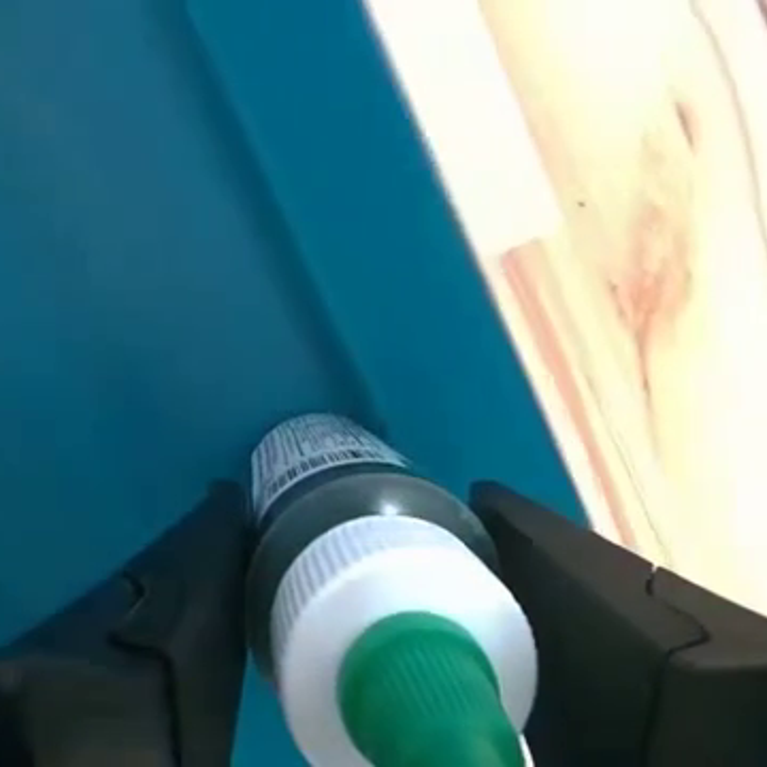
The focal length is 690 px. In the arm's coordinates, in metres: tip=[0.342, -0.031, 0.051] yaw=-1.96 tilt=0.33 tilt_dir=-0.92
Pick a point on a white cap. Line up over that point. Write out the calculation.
White cap: pixel (333, 604)
Going straight down, the gripper lands at: (363, 505)
Offset right in the image ≈ -0.014 m
Offset up in the image ≈ -0.001 m
Image right, in the arm's axes = (cos(yaw), sin(yaw)) = (cos(-1.96), sin(-1.96)) = (-0.379, -0.925)
Image up, in the arm's axes = (-sin(yaw), cos(yaw)) = (0.925, -0.379)
Move = offset right × image right + offset up × image up = -0.014 × (-0.379, -0.925) + (-0.001) × (0.925, -0.379) = (0.004, 0.013) m
New position = tip + move = (0.342, -0.031) + (0.004, 0.013) = (0.346, -0.018) m
Distance to move = √(0.004² + 0.013²) = 0.014 m
Lined up before moving (within 0.02 m)? 0.014 < 0.02, so yes
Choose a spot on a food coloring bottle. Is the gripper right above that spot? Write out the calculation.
Food coloring bottle: pixel (337, 480)
Going straight down, the gripper lands at: (363, 505)
Offset right in the image ≈ -0.008 m
Offset up in the image ≈ 0.007 m
Image right, in the arm's axes = (cos(yaw), sin(yaw)) = (cos(-1.96), sin(-1.96)) = (-0.379, -0.925)
Image up, in the arm's axes = (-sin(yaw), cos(yaw)) = (0.925, -0.379)
Move = offset right × image right + offset up × image up = -0.008 × (-0.379, -0.925) + 0.007 × (0.925, -0.379) = (0.010, 0.005) m
New position = tip + move = (0.342, -0.031) + (0.010, 0.005) = (0.352, -0.026) m
Distance to move = √(0.010² + 0.005²) = 0.011 m
Lined up (within 0.02 m)? 0.011 < 0.02, so yes
